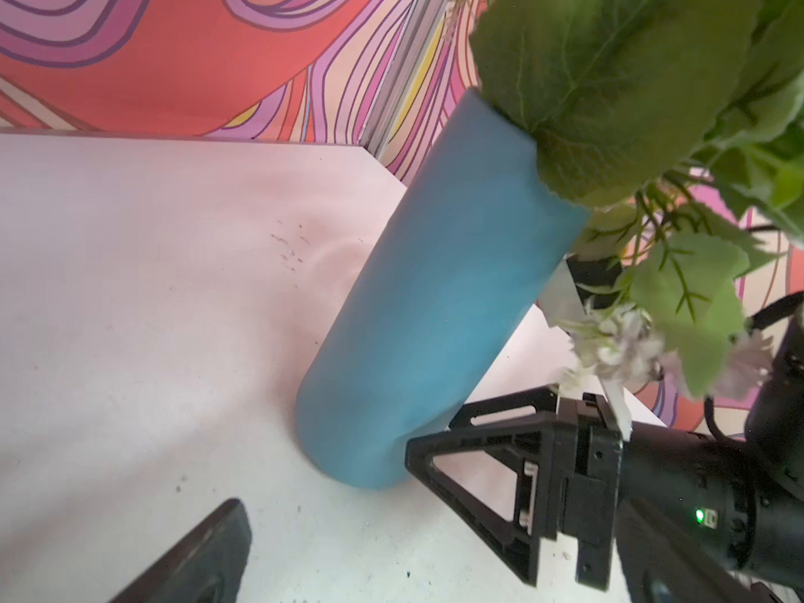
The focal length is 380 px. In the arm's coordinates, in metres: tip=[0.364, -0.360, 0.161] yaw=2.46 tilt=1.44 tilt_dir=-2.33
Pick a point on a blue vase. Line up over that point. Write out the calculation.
Blue vase: pixel (445, 277)
Where the gripper would land: below the image
Gap right in the image: about 0.004 m
Gap up in the image: about 0.098 m
Image right, in the arm's axes = (cos(yaw), sin(yaw)) = (cos(2.46), sin(2.46)) = (-0.777, 0.630)
Image up, in the arm's axes = (-sin(yaw), cos(yaw)) = (-0.630, -0.777)
Move = gap right * image right + gap up * image up = 0.004 * (-0.777, 0.630) + 0.098 * (-0.630, -0.777) = (-0.065, -0.074) m
New position = tip + move = (0.364, -0.360) + (-0.065, -0.074) = (0.299, -0.434) m
Distance to move = sqrt((-0.065)^2 + (-0.074)^2) = 0.098 m
Lined up already (within 0.02 m)? 0.098 >= 0.02, so no
